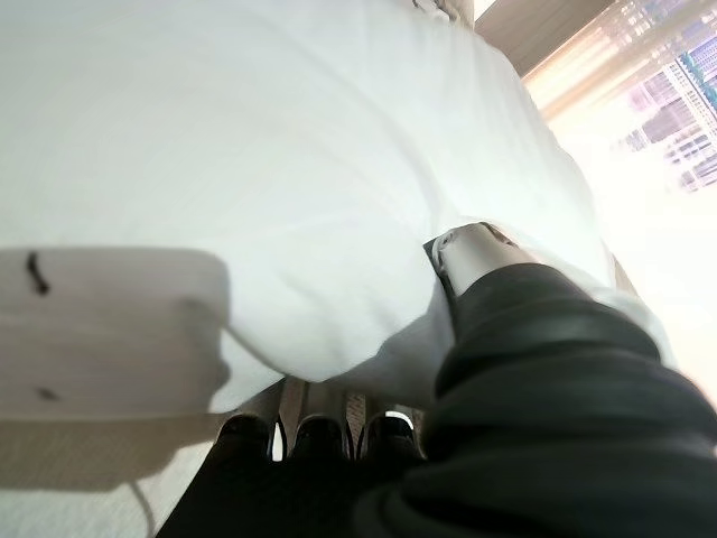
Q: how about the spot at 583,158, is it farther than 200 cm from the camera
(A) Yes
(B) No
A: (A)
